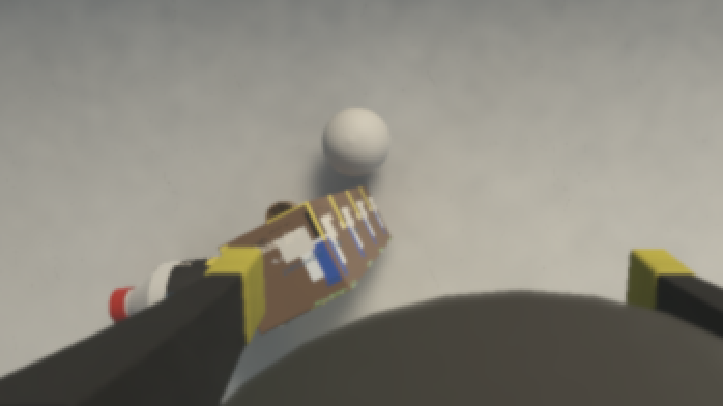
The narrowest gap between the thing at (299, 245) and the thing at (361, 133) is 0.9 cm.
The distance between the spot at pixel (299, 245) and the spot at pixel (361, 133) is 16.3 cm.
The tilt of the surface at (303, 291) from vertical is 90°.
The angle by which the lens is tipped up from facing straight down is 10°.
